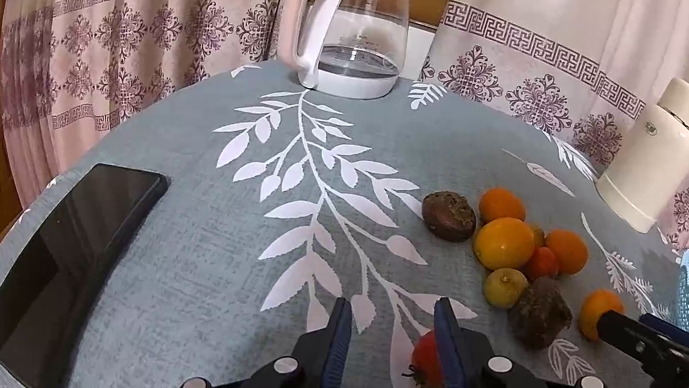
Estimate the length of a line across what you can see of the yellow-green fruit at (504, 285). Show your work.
Real span ≈ 2.6 cm
Endpoints: (491, 305), (515, 269)
Span in the image = √((515 - 491)² + (305 - 269)²) = 43 px
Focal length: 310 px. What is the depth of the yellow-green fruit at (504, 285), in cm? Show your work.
Distance = focal length × real span / span in the image = 310 × 2.6 / 43 = 18.7 cm
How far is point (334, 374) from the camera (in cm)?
8.4
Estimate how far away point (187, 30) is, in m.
0.453
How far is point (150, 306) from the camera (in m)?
0.114
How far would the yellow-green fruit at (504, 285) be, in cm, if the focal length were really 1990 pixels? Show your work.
Distance = focal length × real span / span in the image = 1990 × 2.6 / 43 = 120.3 cm
